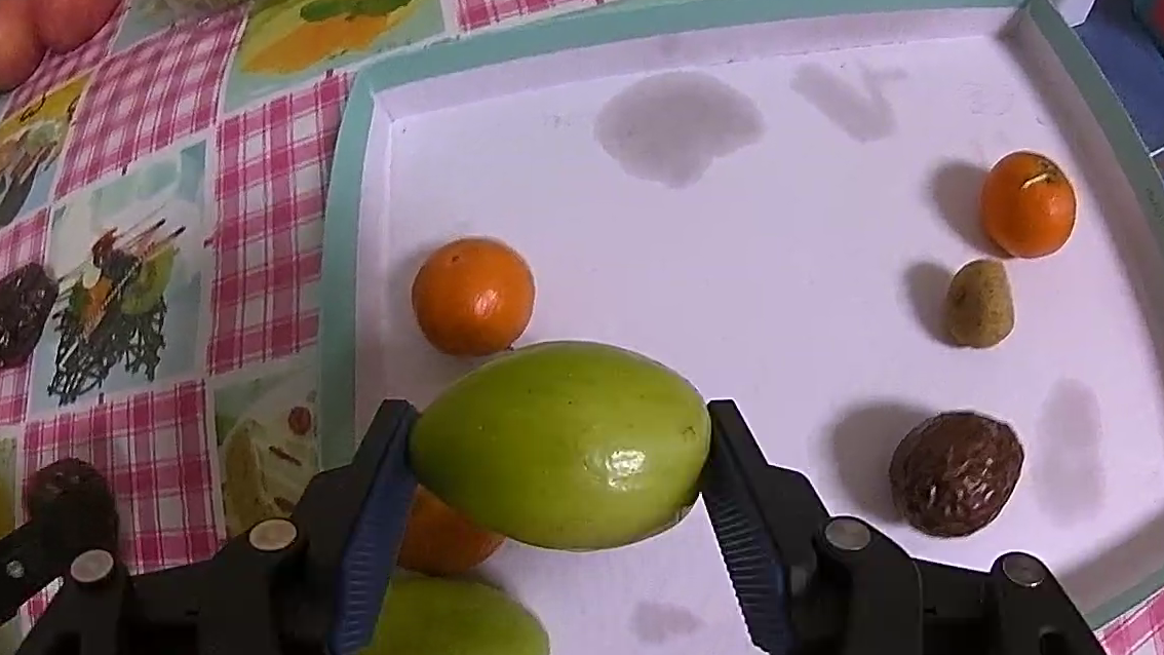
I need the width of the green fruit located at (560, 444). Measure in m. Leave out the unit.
0.048

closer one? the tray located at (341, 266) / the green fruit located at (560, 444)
green fruit

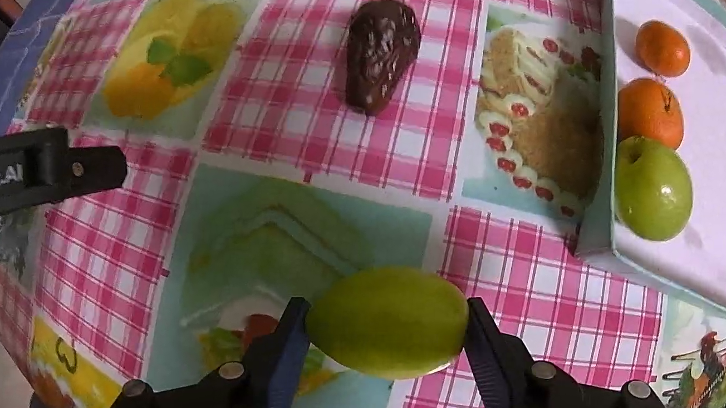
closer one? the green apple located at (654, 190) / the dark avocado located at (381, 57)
green apple

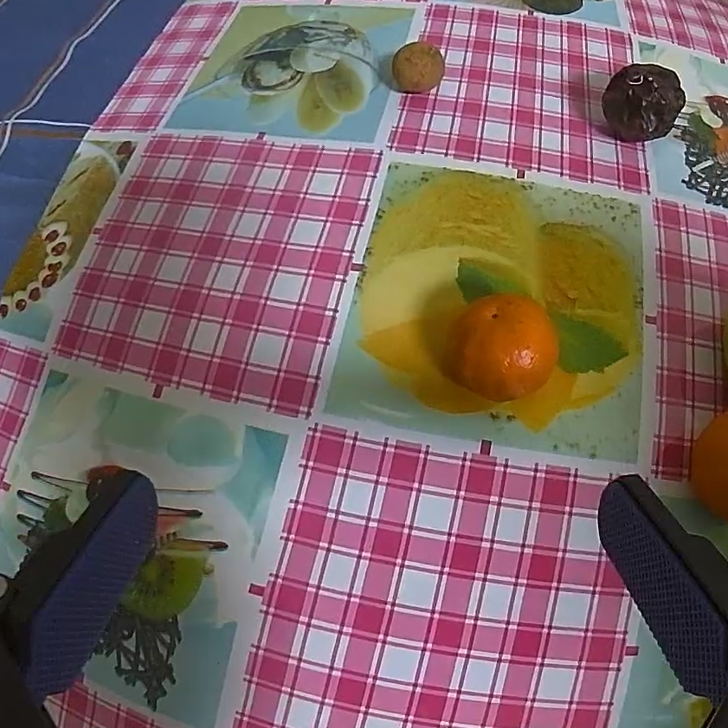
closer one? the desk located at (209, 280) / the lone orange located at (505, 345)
lone orange

